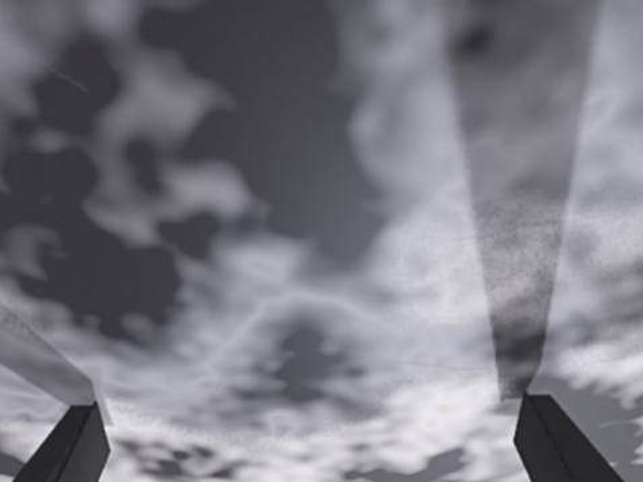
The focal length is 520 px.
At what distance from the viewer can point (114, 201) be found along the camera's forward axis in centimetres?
8.2

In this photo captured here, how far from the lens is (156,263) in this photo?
0.298 ft

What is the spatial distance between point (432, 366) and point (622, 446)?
0.066 m

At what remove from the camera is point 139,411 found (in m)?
0.120

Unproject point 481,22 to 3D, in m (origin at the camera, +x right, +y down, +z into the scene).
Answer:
(0.021, -0.028, 0.067)

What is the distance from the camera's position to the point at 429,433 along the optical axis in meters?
0.129

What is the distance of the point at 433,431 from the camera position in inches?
5.08

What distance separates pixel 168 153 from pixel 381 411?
8.0 cm

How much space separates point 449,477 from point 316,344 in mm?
69

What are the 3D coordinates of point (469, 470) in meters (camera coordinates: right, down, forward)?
(0.041, 0.063, 0.142)

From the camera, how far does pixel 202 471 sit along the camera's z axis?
13.8 centimetres

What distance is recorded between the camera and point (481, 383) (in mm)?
117

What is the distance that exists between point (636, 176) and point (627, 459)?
9.7 centimetres

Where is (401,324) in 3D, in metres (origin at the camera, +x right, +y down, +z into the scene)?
(0.016, 0.017, 0.103)

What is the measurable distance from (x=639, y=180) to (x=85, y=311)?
0.100 meters

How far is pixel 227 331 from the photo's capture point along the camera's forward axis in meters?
0.103

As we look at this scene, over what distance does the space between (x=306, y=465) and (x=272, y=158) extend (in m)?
0.094

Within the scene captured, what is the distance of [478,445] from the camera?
0.134 metres

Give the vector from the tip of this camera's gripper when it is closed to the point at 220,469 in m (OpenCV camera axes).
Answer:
(-0.025, 0.021, 0.022)
